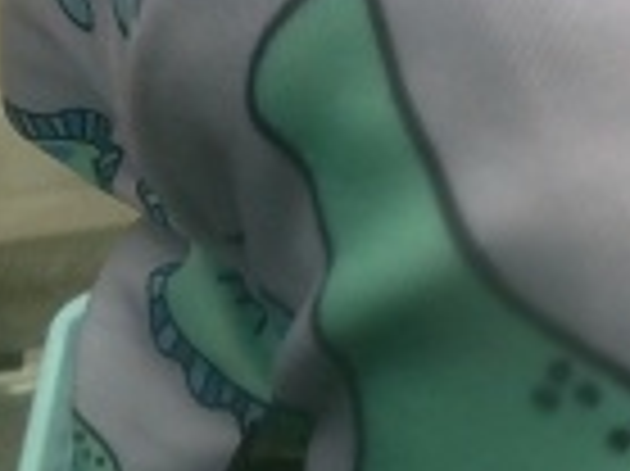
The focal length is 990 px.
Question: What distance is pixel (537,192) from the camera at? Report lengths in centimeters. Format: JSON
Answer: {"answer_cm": 6.2}

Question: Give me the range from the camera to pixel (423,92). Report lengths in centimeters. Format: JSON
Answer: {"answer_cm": 6.7}

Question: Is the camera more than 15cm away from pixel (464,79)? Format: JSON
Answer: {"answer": false}

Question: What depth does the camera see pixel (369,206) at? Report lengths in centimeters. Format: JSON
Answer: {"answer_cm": 7.0}

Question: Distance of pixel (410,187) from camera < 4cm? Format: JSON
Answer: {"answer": false}

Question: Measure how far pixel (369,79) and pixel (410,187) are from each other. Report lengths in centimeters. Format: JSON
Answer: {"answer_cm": 0.8}

